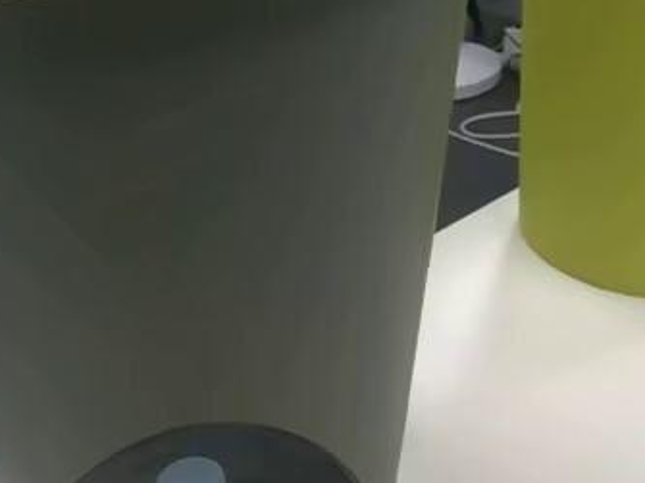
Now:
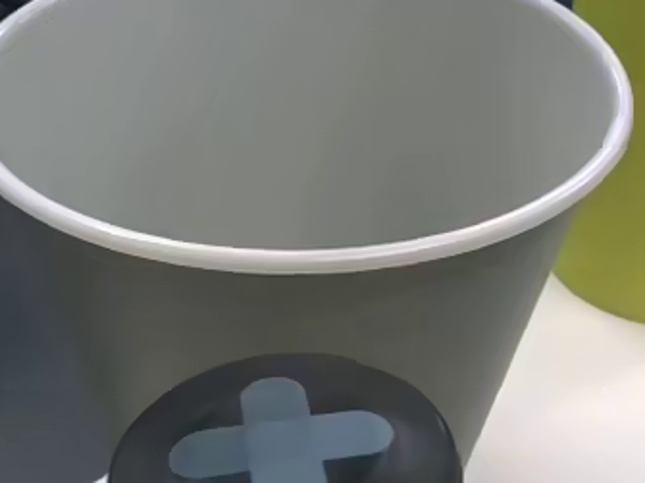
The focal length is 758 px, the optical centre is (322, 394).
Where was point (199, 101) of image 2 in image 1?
hidden
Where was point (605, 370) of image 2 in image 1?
[588, 346]
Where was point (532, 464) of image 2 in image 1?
[493, 450]
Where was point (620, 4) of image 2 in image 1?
out of view
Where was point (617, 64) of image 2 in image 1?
out of view
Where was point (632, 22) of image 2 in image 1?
out of view
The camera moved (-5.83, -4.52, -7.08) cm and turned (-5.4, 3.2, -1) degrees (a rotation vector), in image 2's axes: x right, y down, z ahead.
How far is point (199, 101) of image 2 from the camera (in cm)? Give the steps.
Match in image 1: hidden, so can't triangulate
Depth ≈ 33.4 cm
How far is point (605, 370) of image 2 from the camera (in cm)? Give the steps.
Match in image 1: (588, 346)
Lens distortion: small
With the camera's turn undone = (588, 346) rotated by (5.4, -3.2, 1) degrees = (545, 279)
Parallax in y = 279 − 370 = -91 px
Pixels from centre = 279 − 394 = -115 px
Depth = (focal length × move down − pixels from centre × move ahead) / parallax = (758 × (-4.52) − (-115) × (-7.08)) / (-91) = (-3426.16 − 814.2) / (-91) = -4240.36 / (-91) = 46.6 cm
